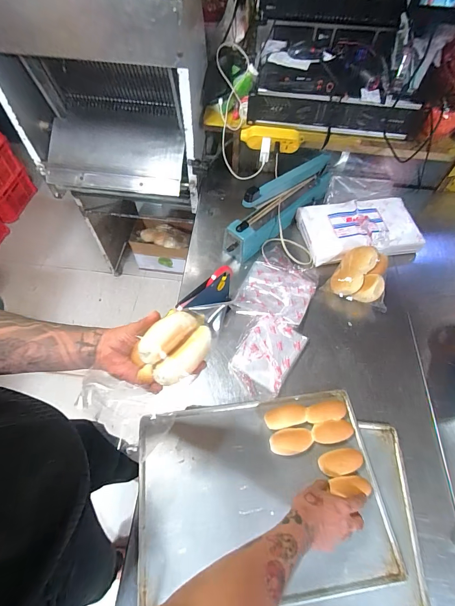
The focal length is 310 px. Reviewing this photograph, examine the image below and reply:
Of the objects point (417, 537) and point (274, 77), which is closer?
point (417, 537)

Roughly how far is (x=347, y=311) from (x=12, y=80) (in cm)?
118.7

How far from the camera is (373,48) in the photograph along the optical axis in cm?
80.0

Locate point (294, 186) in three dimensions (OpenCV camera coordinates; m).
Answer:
(0.188, -0.329, 0.868)

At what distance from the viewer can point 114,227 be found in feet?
5.417

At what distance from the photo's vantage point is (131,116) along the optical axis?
1058 millimetres

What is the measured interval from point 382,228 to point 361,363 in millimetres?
387

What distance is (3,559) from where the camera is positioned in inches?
9.68

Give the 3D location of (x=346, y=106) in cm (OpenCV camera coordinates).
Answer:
(30.7, -50.5, 79.2)

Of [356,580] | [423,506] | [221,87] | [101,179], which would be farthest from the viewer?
[101,179]

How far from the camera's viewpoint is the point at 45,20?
0.705 meters

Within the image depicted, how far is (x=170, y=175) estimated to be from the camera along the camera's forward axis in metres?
1.004

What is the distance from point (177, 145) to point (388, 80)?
0.612 m

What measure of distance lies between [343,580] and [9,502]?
0.535 metres

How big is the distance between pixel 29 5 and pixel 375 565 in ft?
4.308

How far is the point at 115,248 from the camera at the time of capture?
5.532 ft

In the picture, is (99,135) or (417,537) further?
(99,135)

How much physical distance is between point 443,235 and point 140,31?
0.994 meters

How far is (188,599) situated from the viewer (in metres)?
0.312

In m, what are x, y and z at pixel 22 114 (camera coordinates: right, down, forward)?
(-0.683, -0.630, 1.031)

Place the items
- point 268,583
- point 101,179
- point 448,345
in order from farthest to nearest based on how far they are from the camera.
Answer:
point 101,179 > point 448,345 > point 268,583

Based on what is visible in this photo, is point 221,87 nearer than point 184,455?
No

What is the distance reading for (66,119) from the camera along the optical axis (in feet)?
3.408
